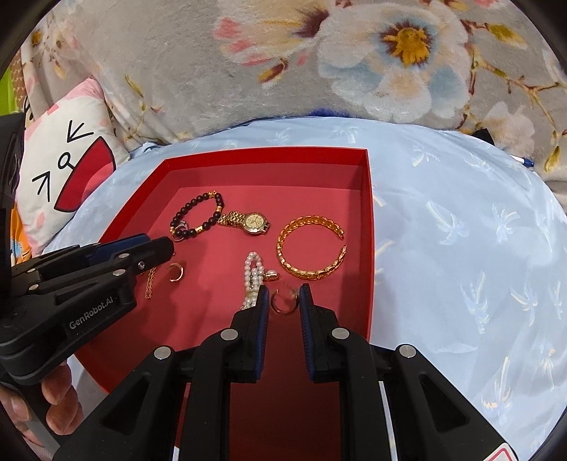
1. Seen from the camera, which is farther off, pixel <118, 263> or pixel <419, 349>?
pixel <419, 349>
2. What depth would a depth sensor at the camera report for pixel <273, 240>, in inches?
7.5 in
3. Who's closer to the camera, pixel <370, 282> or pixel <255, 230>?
pixel <370, 282>
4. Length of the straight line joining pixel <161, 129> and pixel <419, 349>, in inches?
21.8 in
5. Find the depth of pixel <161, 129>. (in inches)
15.3 in
